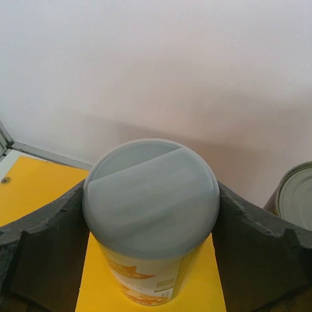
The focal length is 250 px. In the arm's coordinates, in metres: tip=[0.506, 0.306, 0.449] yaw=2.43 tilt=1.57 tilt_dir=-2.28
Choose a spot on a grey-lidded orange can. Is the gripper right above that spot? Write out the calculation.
Grey-lidded orange can: pixel (149, 195)
Going straight down, the gripper lands at: (151, 184)
Error right in the image ≈ -0.001 m
Error up in the image ≈ -0.022 m
Image right, in the arm's axes = (cos(yaw), sin(yaw)) = (cos(2.43), sin(2.43)) = (-0.757, 0.653)
Image up, in the arm's axes = (-sin(yaw), cos(yaw)) = (-0.653, -0.757)
Move = error right × image right + error up × image up = -0.001 × (-0.757, 0.653) + (-0.022) × (-0.653, -0.757) = (0.015, 0.016) m
New position = tip + move = (0.506, 0.306) + (0.015, 0.016) = (0.521, 0.322) m
Length of the move = √(0.015² + 0.016²) = 0.022 m
Lined up (within 0.02 m)? 0.022 ≥ 0.02, so no
